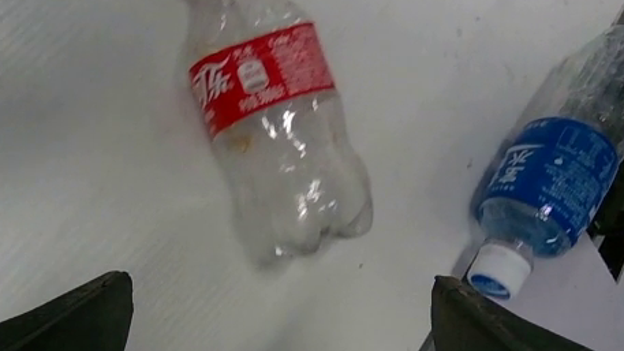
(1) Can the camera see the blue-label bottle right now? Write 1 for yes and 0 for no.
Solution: 1
